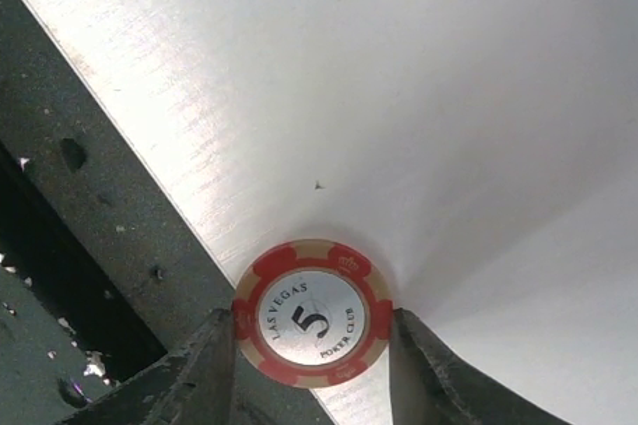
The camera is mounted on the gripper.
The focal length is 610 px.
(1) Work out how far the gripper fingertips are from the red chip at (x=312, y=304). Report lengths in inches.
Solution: 0.3in
